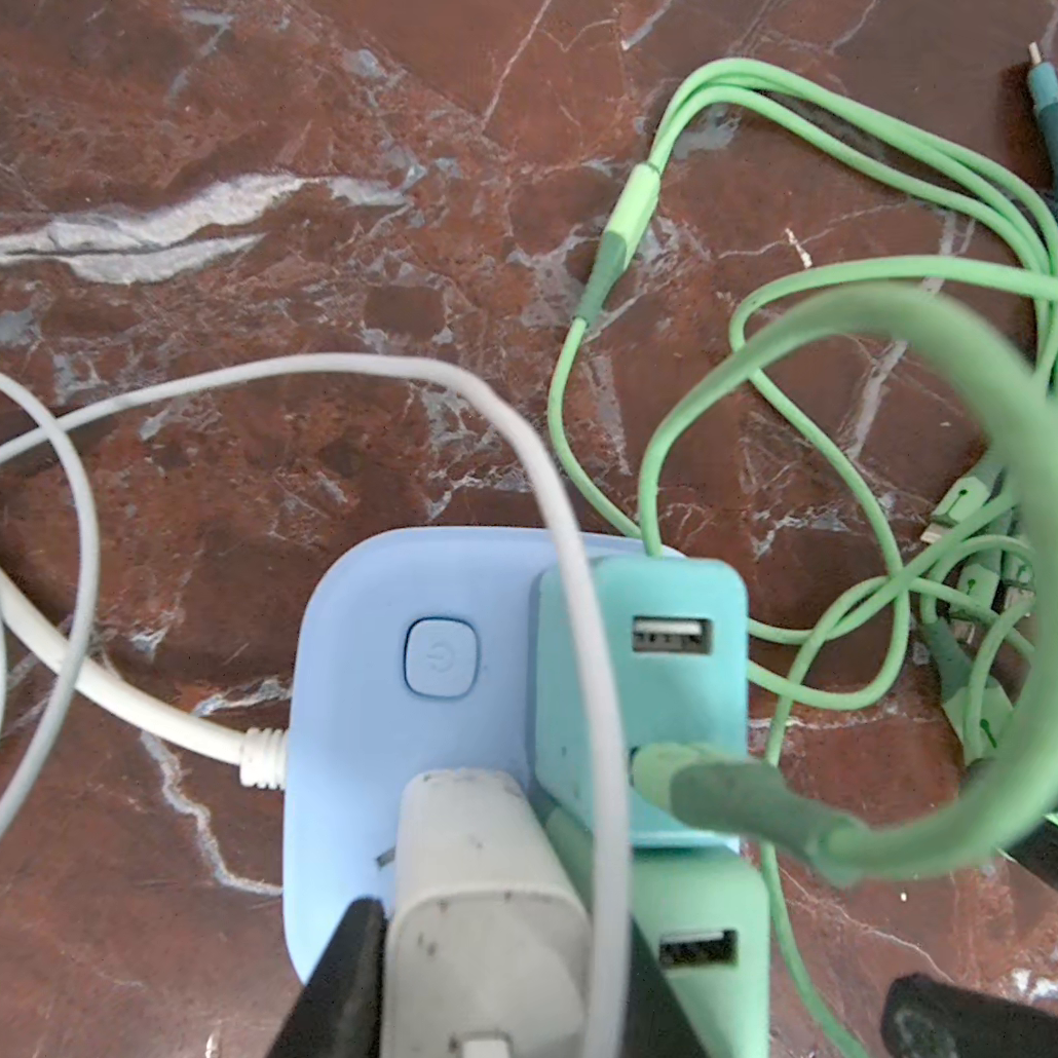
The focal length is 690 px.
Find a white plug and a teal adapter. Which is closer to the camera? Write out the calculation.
White plug: pixel (490, 922), depth ≈ 7.3 cm
Teal adapter: pixel (675, 602), depth ≈ 10.5 cm
Comparison: 7.3 < 10.5
Closer to the camera: white plug
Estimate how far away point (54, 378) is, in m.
0.17
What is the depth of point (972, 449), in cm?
20.2
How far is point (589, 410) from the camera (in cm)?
18.5
